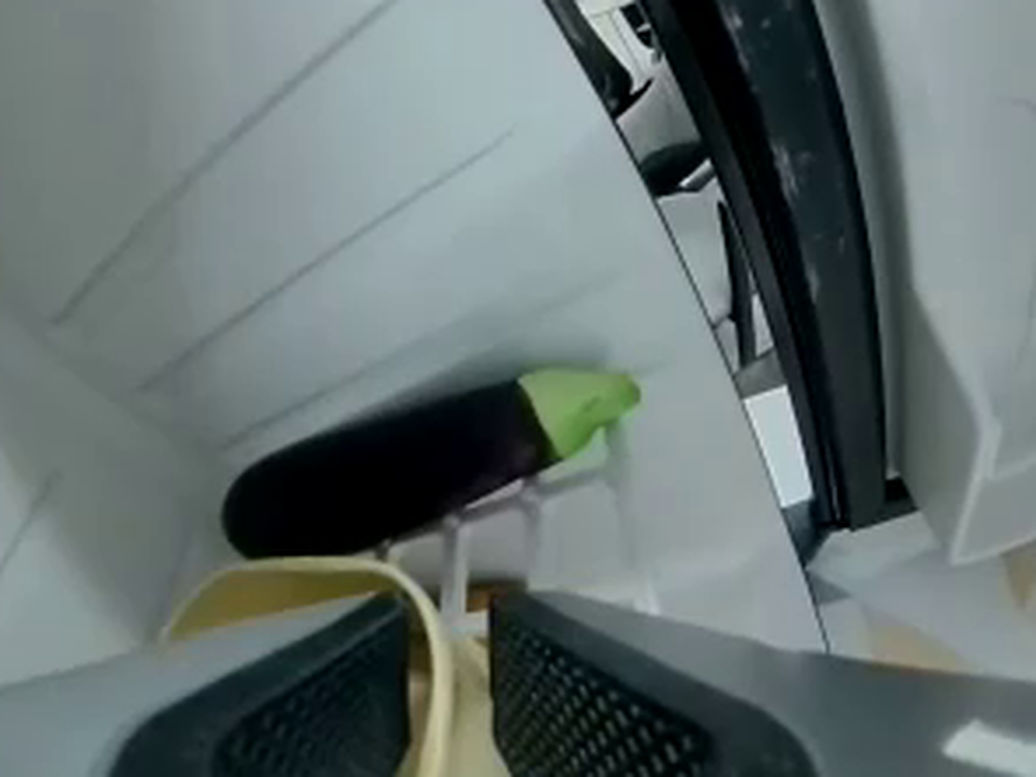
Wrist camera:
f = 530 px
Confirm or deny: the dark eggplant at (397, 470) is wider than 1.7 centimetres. Yes.
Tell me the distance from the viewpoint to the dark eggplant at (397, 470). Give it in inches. 6.6 inches.
